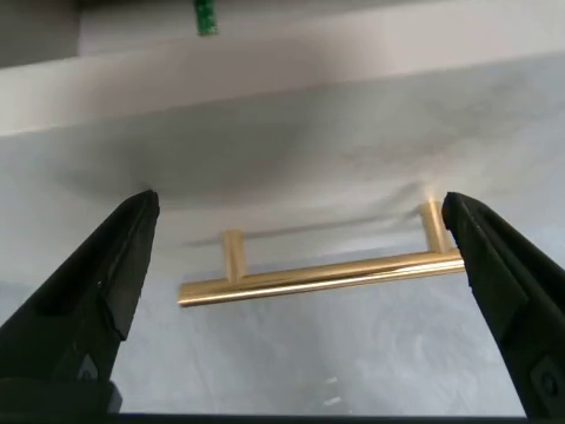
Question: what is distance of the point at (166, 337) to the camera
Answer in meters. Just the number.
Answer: 0.644

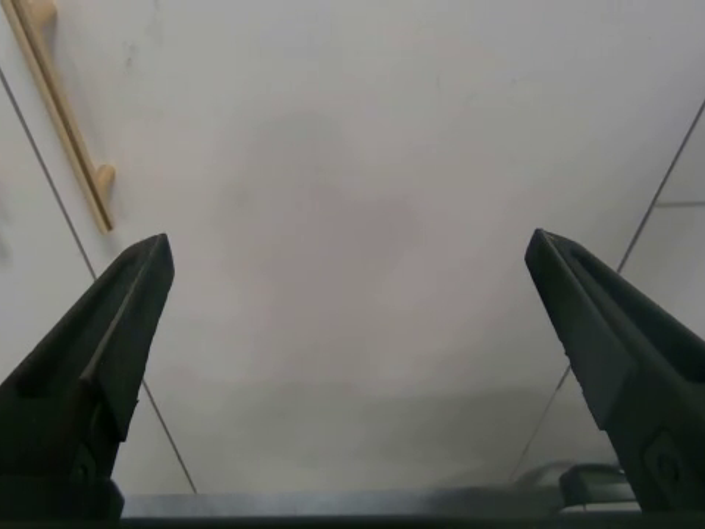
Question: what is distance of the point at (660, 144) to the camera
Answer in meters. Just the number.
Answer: 0.300

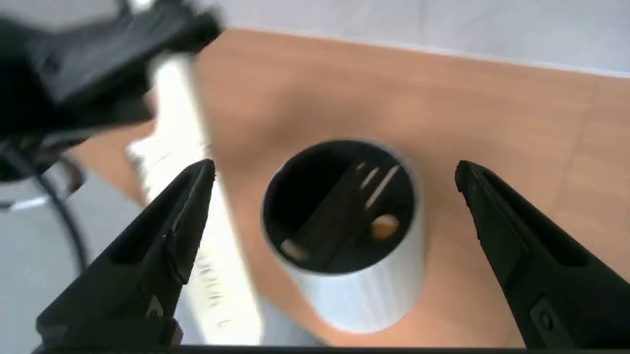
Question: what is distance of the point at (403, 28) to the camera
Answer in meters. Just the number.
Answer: 0.677

